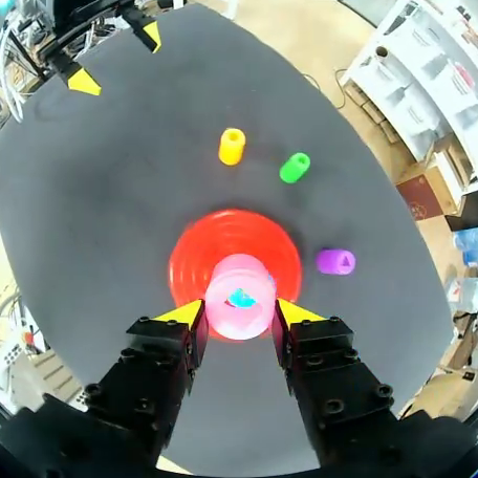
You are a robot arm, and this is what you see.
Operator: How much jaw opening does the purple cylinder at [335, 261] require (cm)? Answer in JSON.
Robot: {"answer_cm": 3.4}
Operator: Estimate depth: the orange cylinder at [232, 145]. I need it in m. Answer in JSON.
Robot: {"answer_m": 0.261}
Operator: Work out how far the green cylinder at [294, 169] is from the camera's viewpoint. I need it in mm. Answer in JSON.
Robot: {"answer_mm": 282}
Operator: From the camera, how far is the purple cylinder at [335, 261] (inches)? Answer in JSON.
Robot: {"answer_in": 10.5}
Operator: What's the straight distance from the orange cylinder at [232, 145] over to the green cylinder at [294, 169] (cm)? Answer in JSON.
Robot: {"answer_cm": 8.6}
